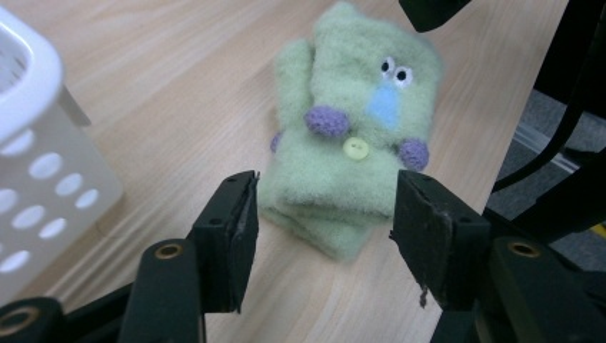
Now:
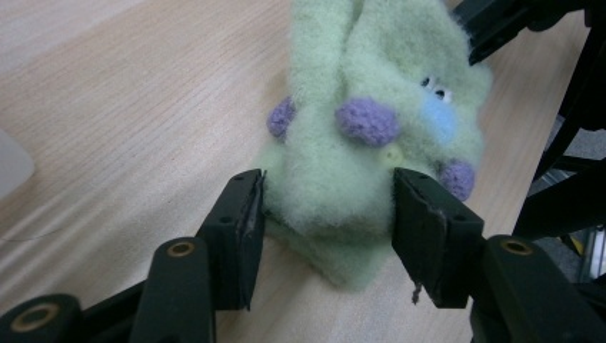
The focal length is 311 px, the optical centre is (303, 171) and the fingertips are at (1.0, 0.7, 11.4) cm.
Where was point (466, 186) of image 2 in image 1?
[418, 155]
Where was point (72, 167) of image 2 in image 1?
[144, 189]
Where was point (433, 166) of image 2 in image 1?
[393, 149]
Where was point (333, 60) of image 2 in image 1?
[300, 96]
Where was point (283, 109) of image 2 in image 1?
[280, 135]
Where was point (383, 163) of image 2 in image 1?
[348, 152]
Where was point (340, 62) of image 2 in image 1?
[308, 88]
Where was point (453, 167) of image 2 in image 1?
[405, 145]
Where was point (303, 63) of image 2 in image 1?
[283, 103]
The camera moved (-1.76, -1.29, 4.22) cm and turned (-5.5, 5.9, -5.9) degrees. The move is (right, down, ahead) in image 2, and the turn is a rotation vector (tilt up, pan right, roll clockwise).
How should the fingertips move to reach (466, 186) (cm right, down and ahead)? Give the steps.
In image 1: (418, 155)
Lens distortion: small
Without the rotation = (418, 155) rotated by (5.5, -5.9, 5.9) degrees = (386, 136)
Parallax in x = 386 - 466 = -80 px
Pixels from centre = 386 - 303 = 83 px
Depth = (focal length · move right - pixels from centre · move ahead) / parallax = (311 · (-1.76) - 83 · 4.22) / (-80) = (-547.36 - 350.26) / (-80) = -897.62 / (-80) = 11.2 cm
Right of the camera = (x - centre x) · depth / focal length = (466 - 303) · 11.2 / 311 = 5.9 cm
Down from the camera = (y - centre y) · depth / focal length = (186 - 171) · 11.2 / 311 = 0.5 cm
Offset = (right, down, depth) - fingertips = (5.9, 0.5, 11.2) - (1.0, 0.7, 11.4) = (4.9, -0.2, -0.2) cm
Between the fingers? maybe
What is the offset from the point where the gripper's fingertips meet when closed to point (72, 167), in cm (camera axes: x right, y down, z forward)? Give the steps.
In image 1: (144, 189)
Lens distortion: small
Without the rotation = (144, 189) rotated by (5.5, -5.9, 5.9) degrees = (101, 140)
Parallax in x = 101 - 72 = 29 px
Pixels from centre = 101 - 303 = -202 px
Depth = (focal length · move right - pixels from centre · move ahead) / parallax = (311 · (-1.76) - (-202) · 4.22) / 29 = (-547.36 - (-852.44)) / 29 = 305.08 / 29 = 10.5 cm
Right of the camera = (x - centre x) · depth / focal length = (72 - 303) · 10.5 / 311 = -7.8 cm
Down from the camera = (y - centre y) · depth / focal length = (167 - 171) · 10.5 / 311 = -0.1 cm
Offset = (right, down, depth) - fingertips = (-7.8, -0.1, 10.5) - (1.0, 0.7, 11.4) = (-8.8, -0.8, -0.9) cm
Between the fingers? no
